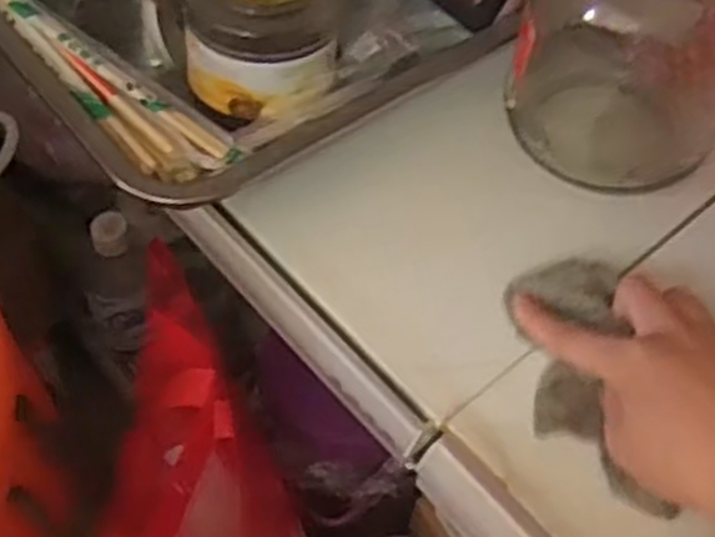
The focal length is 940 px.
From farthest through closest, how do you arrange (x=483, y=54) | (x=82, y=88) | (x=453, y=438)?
(x=483, y=54), (x=82, y=88), (x=453, y=438)

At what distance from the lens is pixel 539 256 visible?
523 mm

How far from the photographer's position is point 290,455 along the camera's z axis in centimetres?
67.1

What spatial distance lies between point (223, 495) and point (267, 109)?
22.7 cm

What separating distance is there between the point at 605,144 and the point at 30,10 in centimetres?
34.4

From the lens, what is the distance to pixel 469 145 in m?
0.56

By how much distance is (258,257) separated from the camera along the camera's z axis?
0.52 m

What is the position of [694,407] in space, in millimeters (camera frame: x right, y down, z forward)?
(136, 56, 382)

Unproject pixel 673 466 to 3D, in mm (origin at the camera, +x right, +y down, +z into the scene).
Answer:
(127, 80, 384)

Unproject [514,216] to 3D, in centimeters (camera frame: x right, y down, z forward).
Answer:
(9.0, -3.0, 53.4)

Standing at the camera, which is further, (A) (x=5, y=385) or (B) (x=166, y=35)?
(B) (x=166, y=35)

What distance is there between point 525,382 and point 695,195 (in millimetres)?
147

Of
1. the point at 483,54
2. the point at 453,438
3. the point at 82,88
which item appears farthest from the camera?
the point at 483,54

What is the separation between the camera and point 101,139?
485 mm

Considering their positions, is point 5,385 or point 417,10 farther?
point 417,10

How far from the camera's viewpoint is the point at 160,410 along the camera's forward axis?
597 millimetres

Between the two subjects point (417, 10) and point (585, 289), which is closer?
point (585, 289)

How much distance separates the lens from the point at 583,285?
19.09 inches

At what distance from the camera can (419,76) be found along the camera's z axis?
21.81 inches

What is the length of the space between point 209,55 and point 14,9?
126 mm

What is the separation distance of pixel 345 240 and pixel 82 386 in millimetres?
509

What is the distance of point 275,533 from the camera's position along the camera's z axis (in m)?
0.57

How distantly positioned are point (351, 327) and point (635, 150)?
202 millimetres
